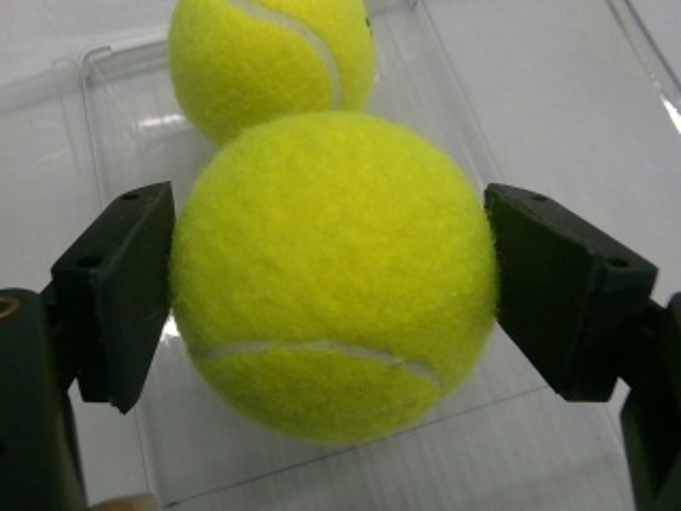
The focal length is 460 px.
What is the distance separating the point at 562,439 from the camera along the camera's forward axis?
0.158 m

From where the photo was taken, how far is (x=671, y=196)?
19.0cm

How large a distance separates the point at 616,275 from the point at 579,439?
10.7cm

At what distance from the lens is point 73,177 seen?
17.5 centimetres

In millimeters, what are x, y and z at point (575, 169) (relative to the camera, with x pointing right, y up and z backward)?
(92, 34, -190)

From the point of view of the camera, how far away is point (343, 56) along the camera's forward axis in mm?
122

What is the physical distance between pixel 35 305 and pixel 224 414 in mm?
98

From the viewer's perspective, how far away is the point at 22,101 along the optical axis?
18.2cm

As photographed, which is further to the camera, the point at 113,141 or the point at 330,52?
the point at 113,141

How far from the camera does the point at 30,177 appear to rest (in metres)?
0.173

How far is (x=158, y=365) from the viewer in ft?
0.516

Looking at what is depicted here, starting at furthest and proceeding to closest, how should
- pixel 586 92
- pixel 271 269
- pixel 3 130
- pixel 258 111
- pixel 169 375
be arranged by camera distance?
pixel 586 92 → pixel 3 130 → pixel 169 375 → pixel 258 111 → pixel 271 269

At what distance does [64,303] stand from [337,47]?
3.55 inches

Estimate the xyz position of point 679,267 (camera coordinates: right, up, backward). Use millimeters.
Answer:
(125, -4, -182)

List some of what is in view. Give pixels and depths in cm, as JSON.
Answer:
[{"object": "tennis ball", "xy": [335, 277], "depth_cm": 7.2}]

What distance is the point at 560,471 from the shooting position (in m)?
0.155

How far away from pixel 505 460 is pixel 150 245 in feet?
0.433

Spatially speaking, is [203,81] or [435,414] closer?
[203,81]
